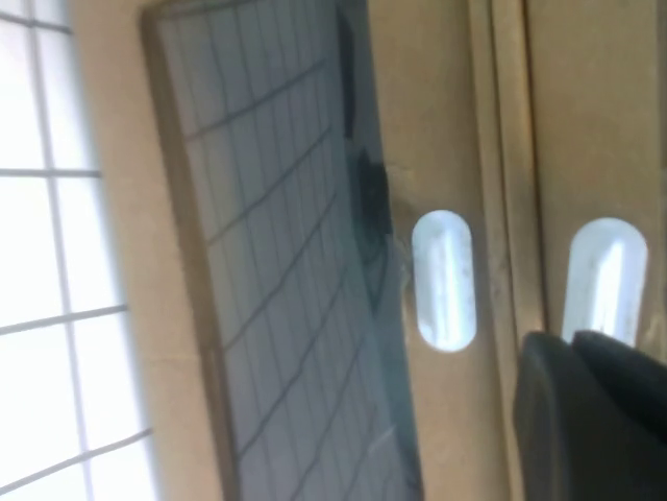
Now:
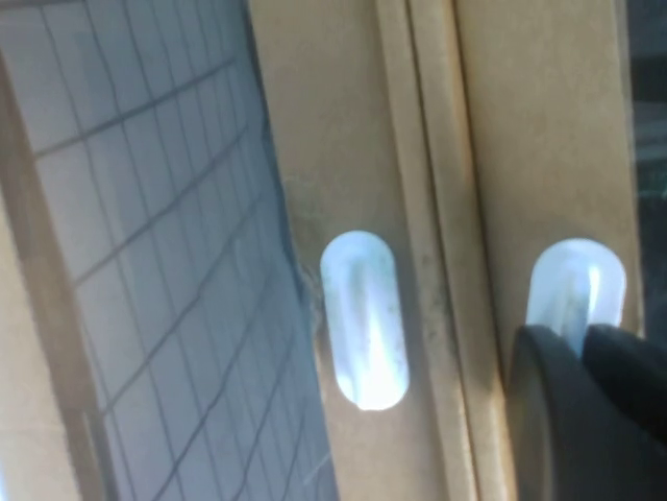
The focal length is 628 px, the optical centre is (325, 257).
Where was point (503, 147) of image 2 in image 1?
[561, 149]
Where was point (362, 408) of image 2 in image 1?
[437, 349]
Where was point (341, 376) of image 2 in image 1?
[422, 323]
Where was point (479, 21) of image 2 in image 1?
[547, 54]
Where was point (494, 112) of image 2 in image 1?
[555, 122]
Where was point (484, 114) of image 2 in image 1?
[546, 124]
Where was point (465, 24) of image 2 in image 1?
[535, 56]
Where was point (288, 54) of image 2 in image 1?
[397, 75]
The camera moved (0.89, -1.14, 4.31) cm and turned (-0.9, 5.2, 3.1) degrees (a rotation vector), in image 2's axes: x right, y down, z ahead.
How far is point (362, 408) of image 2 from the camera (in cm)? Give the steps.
In image 1: (437, 349)
Lens distortion: small
With the camera's turn undone = (437, 349) rotated by (0.9, -5.2, -3.1) degrees = (383, 333)
Parallax in y = 333 - 408 = -75 px
Pixels from centre = 333 - 257 = 76 px
Depth = (focal length * move down - pixels from centre * move ahead) / parallax = (628 * (-1.14) - 76 * 4.31) / (-75) = (-715.92 - 327.56) / (-75) = -1043.48 / (-75) = 13.9 cm
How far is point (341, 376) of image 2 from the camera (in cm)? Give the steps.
In image 1: (422, 323)
Lens distortion: small
With the camera's turn undone = (422, 323) rotated by (0.9, -5.2, -3.1) degrees = (367, 309)
Parallax in y = 309 - 376 = -67 px
Pixels from centre = 309 - 257 = 52 px
Depth = (focal length * move down - pixels from centre * move ahead) / parallax = (628 * (-1.14) - 52 * 4.31) / (-67) = (-715.92 - 224.12) / (-67) = -940.04 / (-67) = 14.0 cm
